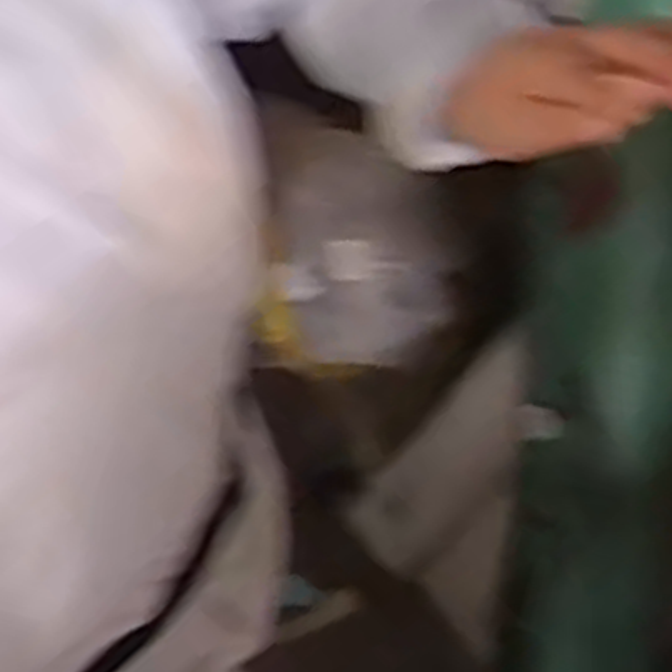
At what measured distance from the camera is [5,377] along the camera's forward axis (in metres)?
0.487

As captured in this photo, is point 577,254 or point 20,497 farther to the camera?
point 577,254

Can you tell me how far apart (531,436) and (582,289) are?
0.451 feet

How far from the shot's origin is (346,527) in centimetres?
157.5

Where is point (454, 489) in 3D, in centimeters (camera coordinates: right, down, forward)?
(14.6, 19.0, 152.2)

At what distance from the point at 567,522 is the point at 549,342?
18.9 centimetres

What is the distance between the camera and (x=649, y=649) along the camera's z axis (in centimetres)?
125.8

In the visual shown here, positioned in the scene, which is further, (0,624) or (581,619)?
(581,619)

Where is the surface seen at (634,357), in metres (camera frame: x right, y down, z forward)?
(0.264, 0.020, 1.103)

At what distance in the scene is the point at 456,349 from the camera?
1.339 metres

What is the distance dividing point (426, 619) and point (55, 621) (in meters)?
1.117

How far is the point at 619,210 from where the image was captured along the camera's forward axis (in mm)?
1068

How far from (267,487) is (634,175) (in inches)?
18.46

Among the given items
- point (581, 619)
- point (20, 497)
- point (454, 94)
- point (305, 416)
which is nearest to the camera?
point (20, 497)

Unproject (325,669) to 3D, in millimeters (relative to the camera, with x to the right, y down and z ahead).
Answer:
(-13, 442, 1613)

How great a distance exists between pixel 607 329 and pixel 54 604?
0.678 meters

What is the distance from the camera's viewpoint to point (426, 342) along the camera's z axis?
1310mm

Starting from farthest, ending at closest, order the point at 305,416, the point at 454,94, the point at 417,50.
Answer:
the point at 305,416 → the point at 417,50 → the point at 454,94

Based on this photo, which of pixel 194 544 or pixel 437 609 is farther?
pixel 437 609

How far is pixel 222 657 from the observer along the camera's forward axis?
2.281 feet

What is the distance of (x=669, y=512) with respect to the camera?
117.4 cm

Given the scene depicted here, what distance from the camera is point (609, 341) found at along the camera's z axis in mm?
1101

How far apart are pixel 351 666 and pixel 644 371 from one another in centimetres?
69.6
